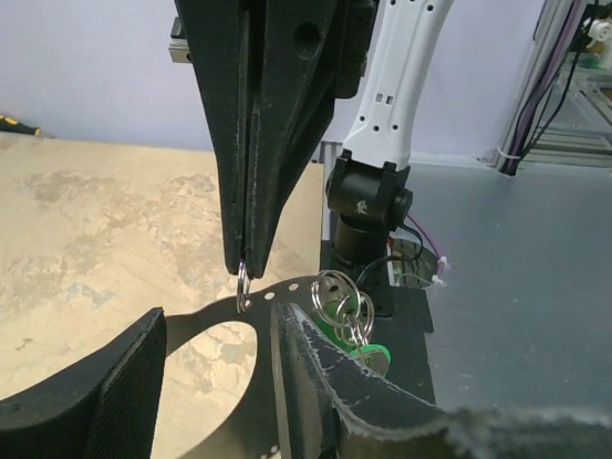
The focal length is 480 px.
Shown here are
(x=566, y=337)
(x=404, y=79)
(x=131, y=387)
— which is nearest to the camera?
(x=131, y=387)

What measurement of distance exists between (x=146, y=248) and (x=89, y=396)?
55.1 centimetres

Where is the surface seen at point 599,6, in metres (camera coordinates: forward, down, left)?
(0.694, -0.303, -0.393)

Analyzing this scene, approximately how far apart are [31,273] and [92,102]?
0.393 metres

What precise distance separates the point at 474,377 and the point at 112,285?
40.6cm

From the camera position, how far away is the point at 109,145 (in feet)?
2.607

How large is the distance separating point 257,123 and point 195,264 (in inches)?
18.12

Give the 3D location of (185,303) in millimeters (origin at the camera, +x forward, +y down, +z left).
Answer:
(536, 85, 139)

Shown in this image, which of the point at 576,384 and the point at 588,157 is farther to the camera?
the point at 588,157

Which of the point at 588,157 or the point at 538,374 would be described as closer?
the point at 538,374

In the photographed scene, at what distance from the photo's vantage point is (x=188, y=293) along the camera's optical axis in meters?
0.549

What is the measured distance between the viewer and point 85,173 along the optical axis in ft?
2.370

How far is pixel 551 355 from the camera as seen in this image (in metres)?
0.531

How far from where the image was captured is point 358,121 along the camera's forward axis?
0.508 metres

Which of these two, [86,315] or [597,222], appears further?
[597,222]

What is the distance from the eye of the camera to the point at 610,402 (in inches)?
19.41

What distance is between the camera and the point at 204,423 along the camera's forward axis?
0.427m

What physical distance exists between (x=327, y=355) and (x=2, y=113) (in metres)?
0.960

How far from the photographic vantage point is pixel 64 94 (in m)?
0.807

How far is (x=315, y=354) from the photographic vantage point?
10.8 cm

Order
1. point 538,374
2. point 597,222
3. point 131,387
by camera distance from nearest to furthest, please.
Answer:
point 131,387 < point 538,374 < point 597,222

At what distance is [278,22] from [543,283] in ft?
1.916

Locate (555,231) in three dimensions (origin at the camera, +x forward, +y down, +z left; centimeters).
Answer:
(71.0, 0.3, -34.5)
